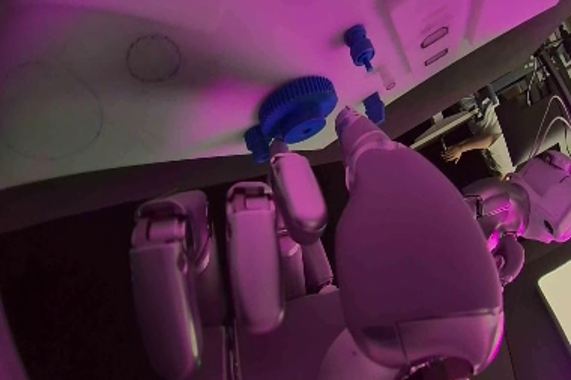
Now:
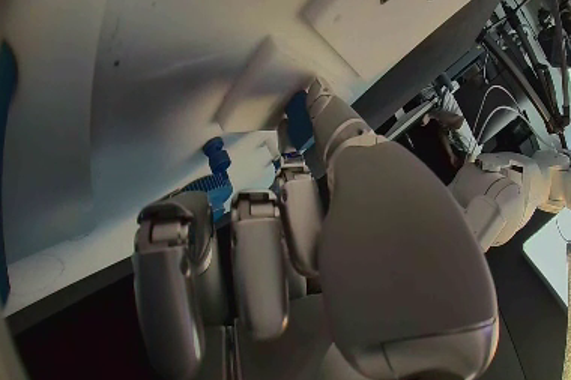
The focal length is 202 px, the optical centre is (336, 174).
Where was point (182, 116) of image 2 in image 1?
out of view
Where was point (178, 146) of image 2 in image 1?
[336, 4]
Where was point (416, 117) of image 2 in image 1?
[453, 125]
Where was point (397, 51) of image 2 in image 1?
[497, 28]
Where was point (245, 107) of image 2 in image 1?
out of view
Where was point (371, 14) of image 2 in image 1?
out of view
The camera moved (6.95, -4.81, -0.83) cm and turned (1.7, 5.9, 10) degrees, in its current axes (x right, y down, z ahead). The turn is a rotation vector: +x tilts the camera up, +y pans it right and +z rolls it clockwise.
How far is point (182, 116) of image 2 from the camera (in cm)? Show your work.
Same point in image 1: out of view, so can't triangulate
Estimated depth ≈ 8.0 cm
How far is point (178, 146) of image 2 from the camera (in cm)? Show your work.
Same point in image 1: (336, 4)
Lens distortion: too large to triangulate
Estimated depth ≈ 9.3 cm
